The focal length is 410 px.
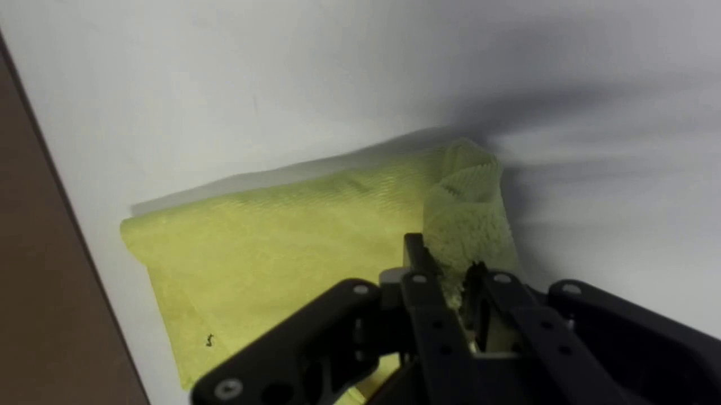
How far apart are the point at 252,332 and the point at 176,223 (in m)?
0.083

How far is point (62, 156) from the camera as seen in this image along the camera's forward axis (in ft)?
0.840

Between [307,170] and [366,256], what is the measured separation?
0.196 ft

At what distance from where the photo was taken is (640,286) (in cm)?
23.2

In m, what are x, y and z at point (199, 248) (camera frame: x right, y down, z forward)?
(-0.097, 0.026, 0.245)

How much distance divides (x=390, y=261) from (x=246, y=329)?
0.352ft

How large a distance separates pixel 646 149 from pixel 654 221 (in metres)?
0.040

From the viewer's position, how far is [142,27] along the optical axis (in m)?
0.219

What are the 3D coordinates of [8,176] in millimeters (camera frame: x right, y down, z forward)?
(-199, -16, 232)

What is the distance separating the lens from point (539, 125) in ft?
0.682

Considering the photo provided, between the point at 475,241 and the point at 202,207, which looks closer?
the point at 475,241

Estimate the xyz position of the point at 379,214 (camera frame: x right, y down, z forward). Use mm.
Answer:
(9, 5, 212)

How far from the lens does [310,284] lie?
24.0cm

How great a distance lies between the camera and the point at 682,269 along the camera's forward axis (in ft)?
0.736

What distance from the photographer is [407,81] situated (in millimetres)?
210

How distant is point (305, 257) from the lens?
9.19 inches

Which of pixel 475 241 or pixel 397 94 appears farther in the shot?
pixel 397 94

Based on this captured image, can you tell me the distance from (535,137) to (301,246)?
5.38 inches

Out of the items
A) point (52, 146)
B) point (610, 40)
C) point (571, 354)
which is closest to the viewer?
point (571, 354)

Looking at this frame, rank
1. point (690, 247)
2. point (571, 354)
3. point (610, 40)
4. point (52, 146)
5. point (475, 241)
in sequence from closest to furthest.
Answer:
point (571, 354)
point (475, 241)
point (610, 40)
point (690, 247)
point (52, 146)

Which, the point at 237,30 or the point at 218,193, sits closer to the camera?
the point at 237,30

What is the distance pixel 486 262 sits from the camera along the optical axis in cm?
14.5
